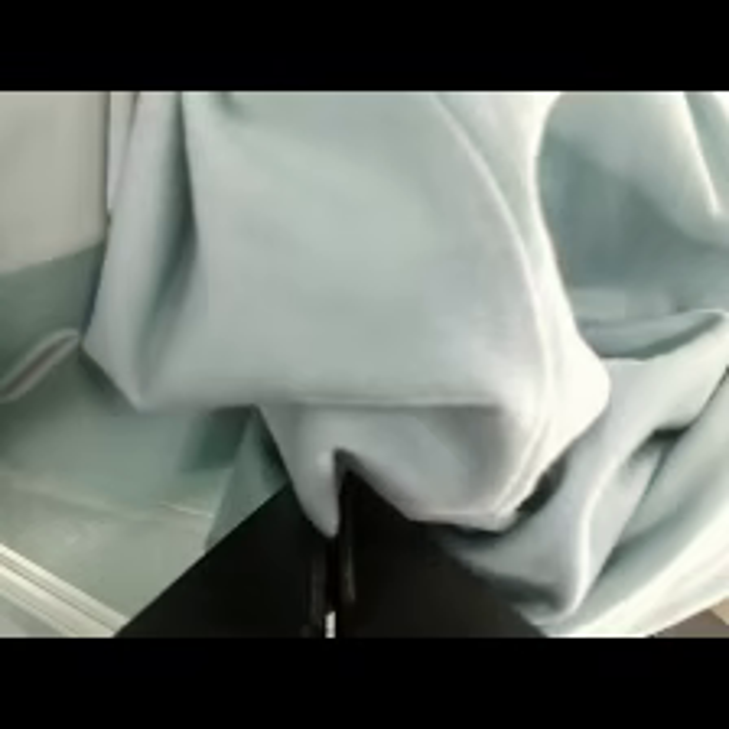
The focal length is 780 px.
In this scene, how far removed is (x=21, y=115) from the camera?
0.116m

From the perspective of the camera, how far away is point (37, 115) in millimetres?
118
